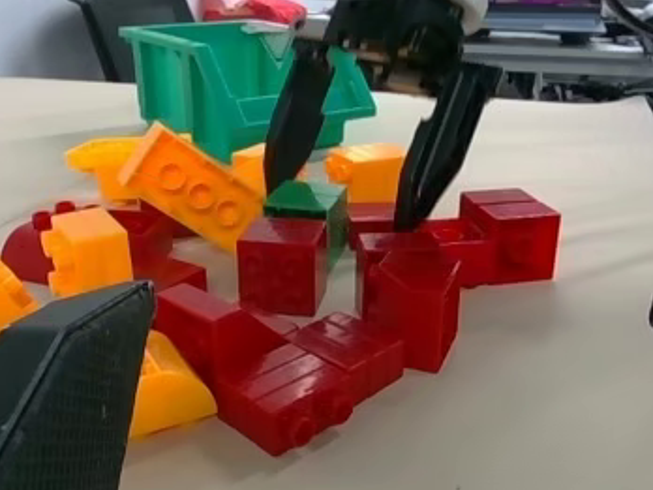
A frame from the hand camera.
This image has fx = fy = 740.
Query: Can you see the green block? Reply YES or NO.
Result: YES
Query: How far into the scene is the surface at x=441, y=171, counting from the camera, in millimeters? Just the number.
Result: 323
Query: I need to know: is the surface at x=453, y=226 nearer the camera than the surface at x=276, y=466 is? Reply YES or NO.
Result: NO
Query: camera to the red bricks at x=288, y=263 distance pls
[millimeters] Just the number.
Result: 303
